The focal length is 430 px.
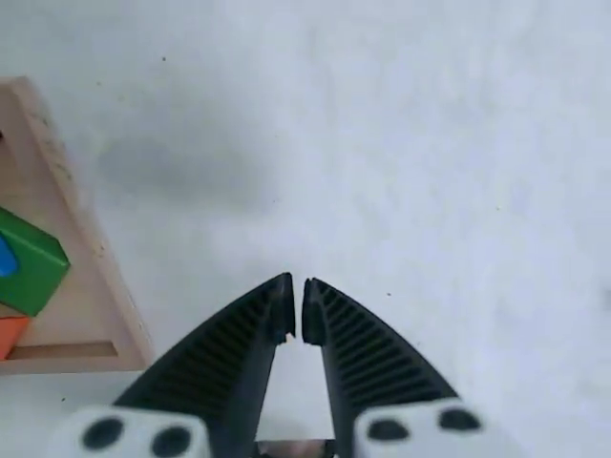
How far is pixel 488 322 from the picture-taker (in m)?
0.166

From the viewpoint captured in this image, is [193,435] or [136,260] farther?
[136,260]

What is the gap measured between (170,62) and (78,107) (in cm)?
3.2

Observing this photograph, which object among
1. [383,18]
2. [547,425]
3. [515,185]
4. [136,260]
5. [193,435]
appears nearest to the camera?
[193,435]

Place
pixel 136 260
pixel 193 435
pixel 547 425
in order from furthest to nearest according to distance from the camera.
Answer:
pixel 547 425
pixel 136 260
pixel 193 435

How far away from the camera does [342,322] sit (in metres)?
0.108

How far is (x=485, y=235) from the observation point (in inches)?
5.68

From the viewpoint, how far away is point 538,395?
0.188 metres

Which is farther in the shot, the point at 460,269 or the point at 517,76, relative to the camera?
the point at 460,269

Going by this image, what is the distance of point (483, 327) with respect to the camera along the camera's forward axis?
16.8 centimetres

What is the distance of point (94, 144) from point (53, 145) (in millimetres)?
11

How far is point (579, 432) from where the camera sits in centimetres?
20.1

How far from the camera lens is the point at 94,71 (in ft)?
0.396

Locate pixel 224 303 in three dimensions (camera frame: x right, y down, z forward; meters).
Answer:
(-0.036, 0.029, 0.169)

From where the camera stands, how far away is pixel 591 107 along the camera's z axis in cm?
11.9

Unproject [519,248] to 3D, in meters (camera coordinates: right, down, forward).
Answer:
(0.069, 0.006, 0.146)

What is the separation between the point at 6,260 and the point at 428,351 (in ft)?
0.518

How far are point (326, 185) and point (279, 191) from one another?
1.5 cm

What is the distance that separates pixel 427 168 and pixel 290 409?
13.5cm

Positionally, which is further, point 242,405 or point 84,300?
point 84,300

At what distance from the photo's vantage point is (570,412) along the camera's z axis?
19.3 centimetres

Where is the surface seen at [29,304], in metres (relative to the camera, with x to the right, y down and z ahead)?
(-0.106, 0.028, 0.158)

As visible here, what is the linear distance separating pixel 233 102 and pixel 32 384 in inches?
7.04
